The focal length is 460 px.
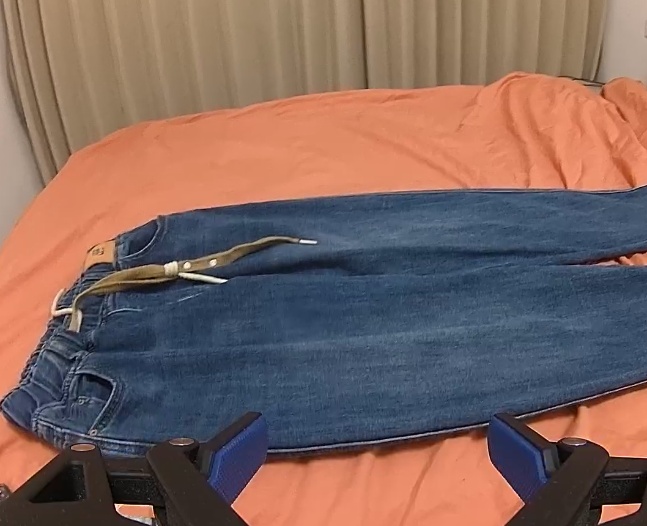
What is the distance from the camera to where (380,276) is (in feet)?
1.505

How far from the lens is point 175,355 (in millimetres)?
403

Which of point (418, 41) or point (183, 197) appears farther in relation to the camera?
point (418, 41)

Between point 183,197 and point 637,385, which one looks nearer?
point 637,385

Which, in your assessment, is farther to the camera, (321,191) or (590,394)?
(321,191)

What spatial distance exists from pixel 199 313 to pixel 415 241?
0.815 feet

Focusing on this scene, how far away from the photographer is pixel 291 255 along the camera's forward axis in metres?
0.482

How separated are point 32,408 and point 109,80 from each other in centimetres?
134.9

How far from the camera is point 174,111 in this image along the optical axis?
4.876 ft

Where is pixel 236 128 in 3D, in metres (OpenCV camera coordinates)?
(-0.178, -0.272, 0.887)

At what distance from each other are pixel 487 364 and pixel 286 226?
0.271 metres

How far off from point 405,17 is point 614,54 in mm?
991

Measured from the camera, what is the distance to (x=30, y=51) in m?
1.207

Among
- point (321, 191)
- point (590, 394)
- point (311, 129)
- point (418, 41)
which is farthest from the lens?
point (418, 41)

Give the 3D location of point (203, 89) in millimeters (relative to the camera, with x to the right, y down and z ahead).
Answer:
(-425, -604, 1479)

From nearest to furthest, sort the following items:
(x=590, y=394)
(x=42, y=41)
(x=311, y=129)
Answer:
(x=590, y=394)
(x=311, y=129)
(x=42, y=41)

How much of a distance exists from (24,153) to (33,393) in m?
1.356

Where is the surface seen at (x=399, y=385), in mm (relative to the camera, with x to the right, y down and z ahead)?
(62, 101, 364)

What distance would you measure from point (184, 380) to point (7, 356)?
0.246m

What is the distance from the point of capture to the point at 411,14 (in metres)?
1.519

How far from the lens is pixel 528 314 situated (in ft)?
1.400

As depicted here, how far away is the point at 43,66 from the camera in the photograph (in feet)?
4.136

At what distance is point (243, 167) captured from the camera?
742 mm
